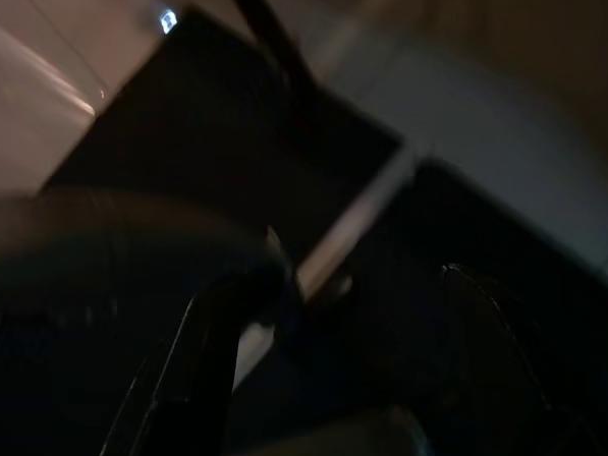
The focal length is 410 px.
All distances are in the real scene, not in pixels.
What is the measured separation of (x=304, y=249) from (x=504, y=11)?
683mm

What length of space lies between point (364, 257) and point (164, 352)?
716 millimetres

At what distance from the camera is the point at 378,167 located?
833mm

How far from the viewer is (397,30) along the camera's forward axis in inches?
37.17

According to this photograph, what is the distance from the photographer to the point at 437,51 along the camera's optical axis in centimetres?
88.8

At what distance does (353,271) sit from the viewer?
2.531 ft

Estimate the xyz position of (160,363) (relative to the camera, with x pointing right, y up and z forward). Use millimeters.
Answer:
(-25, -24, 72)

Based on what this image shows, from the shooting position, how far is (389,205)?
2.598 ft

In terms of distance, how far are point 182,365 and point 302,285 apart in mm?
731

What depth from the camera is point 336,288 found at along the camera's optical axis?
2.518ft

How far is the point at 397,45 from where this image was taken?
3.053 feet

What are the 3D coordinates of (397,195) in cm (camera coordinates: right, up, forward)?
(18.3, 6.3, 79.2)

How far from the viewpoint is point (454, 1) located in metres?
0.92

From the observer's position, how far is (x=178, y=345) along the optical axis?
0.07 meters

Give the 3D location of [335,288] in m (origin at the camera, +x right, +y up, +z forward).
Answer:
(0.059, -0.114, 0.769)
